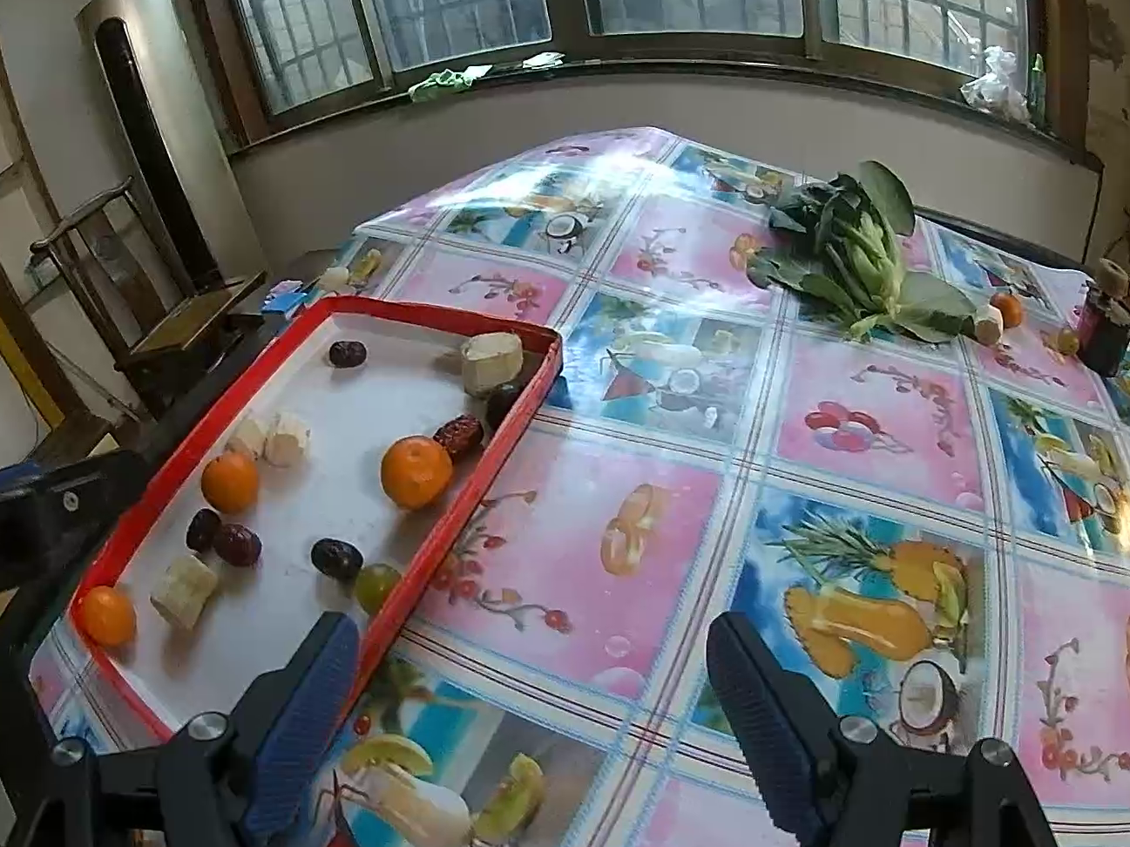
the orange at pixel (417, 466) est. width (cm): 3.4
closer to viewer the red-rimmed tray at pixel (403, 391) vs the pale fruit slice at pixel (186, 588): pale fruit slice
